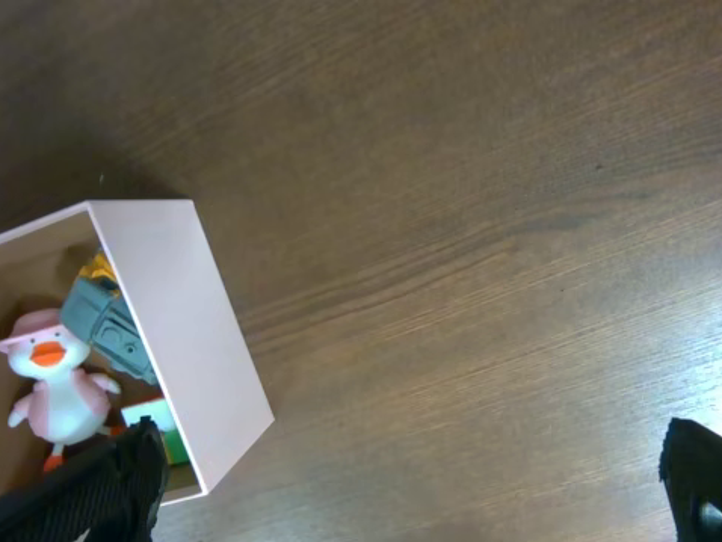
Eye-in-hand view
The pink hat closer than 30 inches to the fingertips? yes
